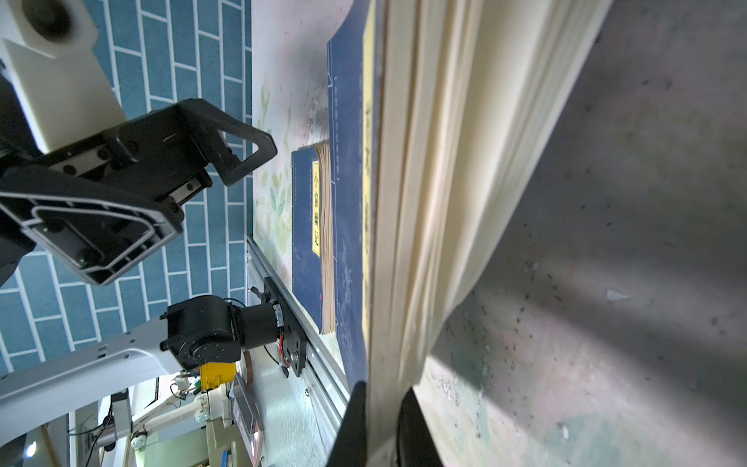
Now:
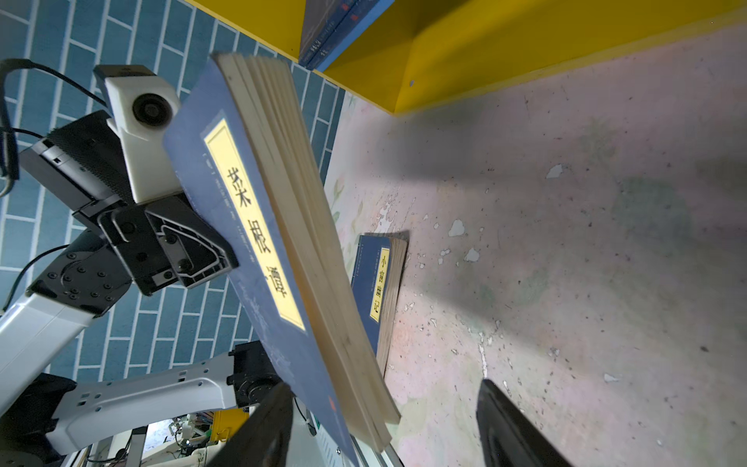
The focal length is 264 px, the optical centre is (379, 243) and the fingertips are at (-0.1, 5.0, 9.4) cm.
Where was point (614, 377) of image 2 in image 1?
[623, 294]
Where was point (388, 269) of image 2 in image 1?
[320, 189]
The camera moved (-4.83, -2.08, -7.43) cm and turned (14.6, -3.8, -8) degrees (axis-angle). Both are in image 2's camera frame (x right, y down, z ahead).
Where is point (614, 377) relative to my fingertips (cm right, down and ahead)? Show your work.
Match in image 1: (623, 294)
Lens distortion: small
With the camera's turn undone = (623, 294) rotated by (-14.6, 3.8, 8) degrees = (672, 419)
Disparity in x = 672 − 614 = 58 px
Pixels from centre = 672 − 379 = 293 px
Depth = (focal length × move right − pixels from centre × move ahead) ÷ disparity = (264 × (-4.83) − 293 × (-7.43)) ÷ 58 = (-1275.12 − (-2176.99)) ÷ 58 = 901.87 ÷ 58 = 15.5 cm
Right of the camera ≈ 13.9 cm
Down from the camera ≈ 7.3 cm
Offset = (right, down, depth) − fingertips = (13.9, 7.3, 15.5) − (-0.1, 5.0, 9.4) = (14.0, 2.3, 6.1) cm
Is that point where the fingertips would close? no
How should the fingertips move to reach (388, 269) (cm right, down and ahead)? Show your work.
Match in image 1: (320, 189)
Lens distortion: small
With the camera's turn undone = (320, 189) rotated by (-14.6, 3.8, 8) degrees = (342, 251)
Disparity in x = 342 − 388 = -46 px
Pixels from centre = 342 − 379 = -37 px
Depth = (focal length × move right − pixels from centre × move ahead) ÷ disparity = (264 × (-4.83) − (-37) × (-7.43)) ÷ (-46) = (-1275.12 − 274.91) ÷ (-46) = -1550.03 ÷ (-46) = 33.7 cm
Right of the camera ≈ 1.1 cm
Down from the camera ≈ 3.1 cm
Offset = (right, down, depth) − fingertips = (1.1, 3.1, 33.7) − (-0.1, 5.0, 9.4) = (1.2, -1.9, 24.3) cm
Is that point where the fingertips would close? no
